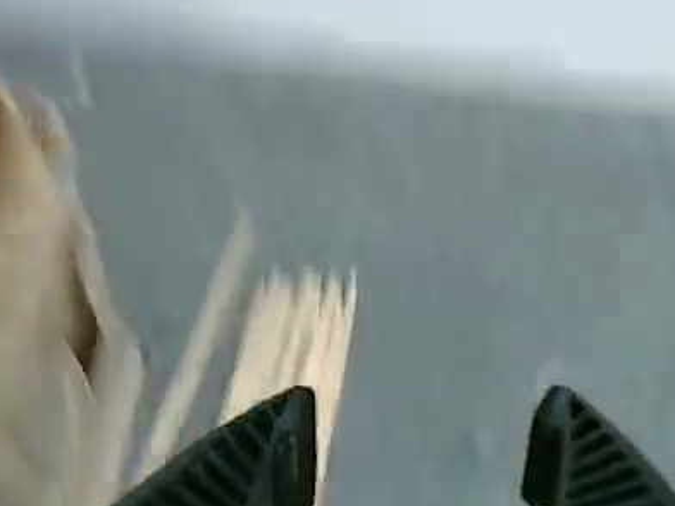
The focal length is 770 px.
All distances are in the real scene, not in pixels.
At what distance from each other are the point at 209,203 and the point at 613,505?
1.047ft

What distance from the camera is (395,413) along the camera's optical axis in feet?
1.11

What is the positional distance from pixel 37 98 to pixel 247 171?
12.1 centimetres

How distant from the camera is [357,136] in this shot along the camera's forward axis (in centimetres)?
42.4

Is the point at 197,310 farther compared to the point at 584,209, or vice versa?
the point at 584,209

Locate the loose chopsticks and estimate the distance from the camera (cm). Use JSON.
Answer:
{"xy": [295, 333], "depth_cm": 35.5}

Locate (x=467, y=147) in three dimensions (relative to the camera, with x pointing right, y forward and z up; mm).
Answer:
(72, 426, 58)

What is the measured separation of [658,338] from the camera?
0.37 meters

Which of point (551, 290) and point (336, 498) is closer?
point (336, 498)

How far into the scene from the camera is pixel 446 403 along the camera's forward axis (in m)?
0.34

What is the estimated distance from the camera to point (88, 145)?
407mm

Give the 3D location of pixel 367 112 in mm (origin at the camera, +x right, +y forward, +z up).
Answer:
(17, 434, 78)

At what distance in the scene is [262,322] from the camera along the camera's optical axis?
0.36 metres

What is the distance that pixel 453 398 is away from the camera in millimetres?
343

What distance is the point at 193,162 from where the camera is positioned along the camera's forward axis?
1.332ft

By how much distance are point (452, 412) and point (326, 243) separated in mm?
104

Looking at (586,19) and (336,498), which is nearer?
(336,498)

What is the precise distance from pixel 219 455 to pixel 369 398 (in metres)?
0.24
